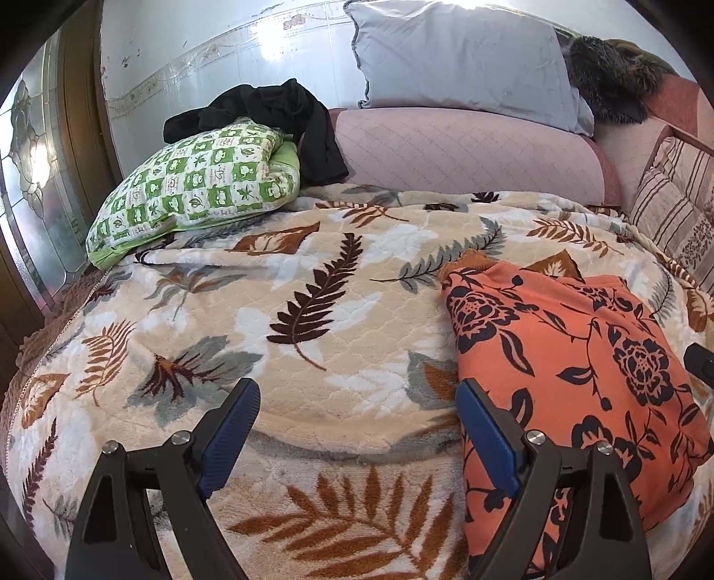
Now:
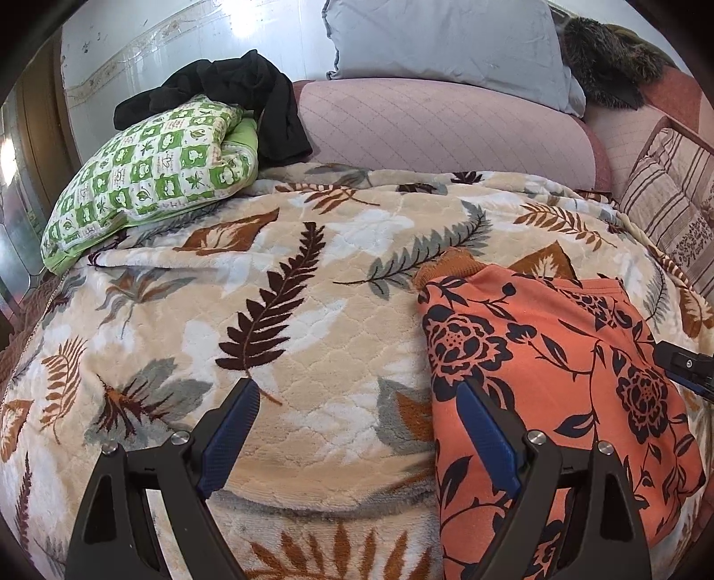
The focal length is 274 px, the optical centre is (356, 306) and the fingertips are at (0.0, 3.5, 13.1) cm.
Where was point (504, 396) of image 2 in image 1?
[514, 344]
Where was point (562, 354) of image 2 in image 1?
[561, 323]
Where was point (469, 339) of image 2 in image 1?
[484, 306]
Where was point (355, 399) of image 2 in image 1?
[389, 366]
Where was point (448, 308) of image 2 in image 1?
[467, 288]
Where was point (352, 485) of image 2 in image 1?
[385, 430]
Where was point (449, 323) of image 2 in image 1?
[467, 297]
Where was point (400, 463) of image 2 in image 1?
[427, 415]
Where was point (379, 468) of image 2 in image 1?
[409, 419]
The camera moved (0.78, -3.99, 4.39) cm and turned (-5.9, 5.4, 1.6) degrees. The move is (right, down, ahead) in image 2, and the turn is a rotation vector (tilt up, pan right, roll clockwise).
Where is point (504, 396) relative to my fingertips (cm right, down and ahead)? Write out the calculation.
Match in image 1: (514, 344)
Lens distortion: too large to triangulate
Depth by eye ≈ 12.8 cm
Right of the camera ≈ 8.1 cm
Down from the camera ≈ 4.9 cm
Offset = (right, down, depth) - fingertips = (8.1, 4.9, 12.8) - (0.0, 3.5, 13.1) = (8.1, 1.4, -0.3) cm
Would the fingertips close on that exact spot? no
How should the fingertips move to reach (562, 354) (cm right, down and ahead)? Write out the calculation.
Match in image 1: (561, 323)
Lens distortion: too large to triangulate
Depth by eye ≈ 13.7 cm
Right of the camera ≈ 13.2 cm
Down from the camera ≈ 3.0 cm
Offset = (right, down, depth) - fingertips = (13.2, 3.0, 13.7) - (0.0, 3.5, 13.1) = (13.2, -0.5, 0.6) cm
Would the fingertips close on that exact spot? no
